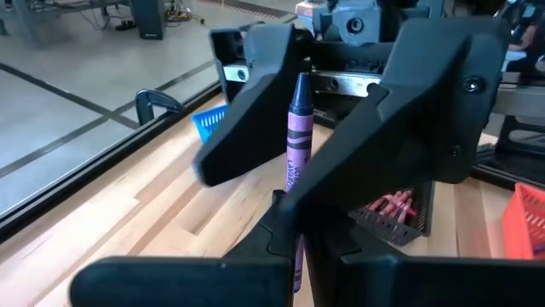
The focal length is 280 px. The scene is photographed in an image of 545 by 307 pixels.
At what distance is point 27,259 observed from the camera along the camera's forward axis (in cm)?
30.4

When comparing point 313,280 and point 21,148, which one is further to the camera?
point 21,148

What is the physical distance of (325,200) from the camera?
7.5 cm

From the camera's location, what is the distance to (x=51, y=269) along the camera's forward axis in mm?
298

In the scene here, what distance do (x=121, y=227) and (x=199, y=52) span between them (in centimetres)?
298.3

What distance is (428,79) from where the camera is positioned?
84 millimetres

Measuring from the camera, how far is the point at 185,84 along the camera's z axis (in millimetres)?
2412

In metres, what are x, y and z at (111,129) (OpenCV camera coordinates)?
(-1.099, -0.178, 1.844)

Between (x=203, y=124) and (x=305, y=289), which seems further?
(x=203, y=124)

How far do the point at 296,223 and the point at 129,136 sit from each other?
455 mm

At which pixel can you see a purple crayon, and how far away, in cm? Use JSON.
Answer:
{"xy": [297, 137], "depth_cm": 9.3}

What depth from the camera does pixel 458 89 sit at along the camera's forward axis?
0.092 m

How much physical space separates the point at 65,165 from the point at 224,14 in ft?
10.747

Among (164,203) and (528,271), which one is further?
(164,203)

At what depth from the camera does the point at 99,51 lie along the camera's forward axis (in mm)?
2765

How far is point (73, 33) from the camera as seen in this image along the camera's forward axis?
3032 mm

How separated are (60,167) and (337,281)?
6.303 ft

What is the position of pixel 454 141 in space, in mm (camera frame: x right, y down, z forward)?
(66, -5, 101)
